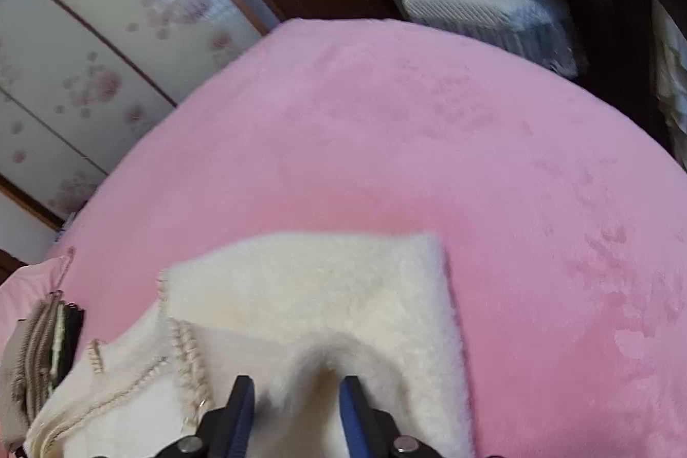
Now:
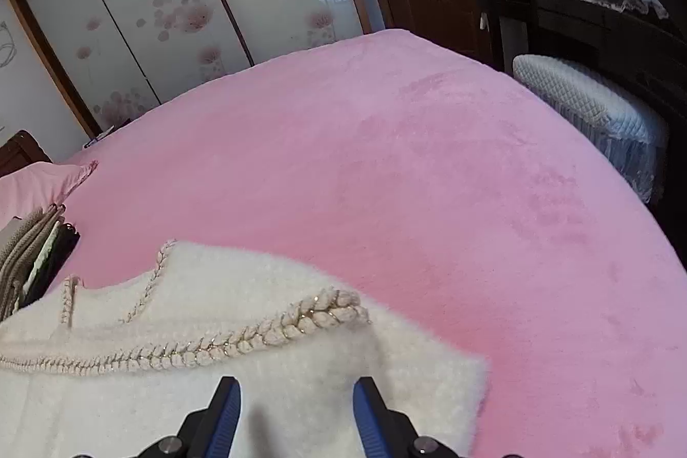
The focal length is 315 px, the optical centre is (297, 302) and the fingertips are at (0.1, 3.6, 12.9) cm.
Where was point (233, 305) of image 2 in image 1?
[232, 289]
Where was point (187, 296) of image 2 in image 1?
[194, 303]
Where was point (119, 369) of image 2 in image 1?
[156, 374]
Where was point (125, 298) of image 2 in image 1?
[143, 332]
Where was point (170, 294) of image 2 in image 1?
[179, 309]
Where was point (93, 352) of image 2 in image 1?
[130, 377]
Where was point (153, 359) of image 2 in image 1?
[179, 349]
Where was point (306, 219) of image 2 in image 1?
[264, 203]
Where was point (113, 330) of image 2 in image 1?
[140, 352]
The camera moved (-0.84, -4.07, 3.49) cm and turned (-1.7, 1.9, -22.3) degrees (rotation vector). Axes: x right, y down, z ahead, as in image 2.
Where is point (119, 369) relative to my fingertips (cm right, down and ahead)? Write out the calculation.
In image 1: (156, 374)
Lens distortion: too large to triangulate
Estimated depth ≈ 17.5 cm
Right of the camera ≈ -11.4 cm
Down from the camera ≈ 4.3 cm
From the fingertips = (right, down, depth) − fingertips = (-11.4, 4.3, 17.5) − (0.1, 3.6, 12.9) = (-11.5, 0.7, 4.6) cm
Between the fingers? no
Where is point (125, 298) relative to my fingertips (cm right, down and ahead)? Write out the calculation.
In image 1: (143, 332)
Lens distortion: too large to triangulate
Estimated depth ≈ 26.3 cm
Right of the camera ≈ -16.1 cm
Down from the camera ≈ -0.3 cm
From the fingertips = (right, down, depth) − fingertips = (-16.1, -0.3, 26.3) − (0.1, 3.6, 12.9) = (-16.2, -3.9, 13.4) cm
Between the fingers? no
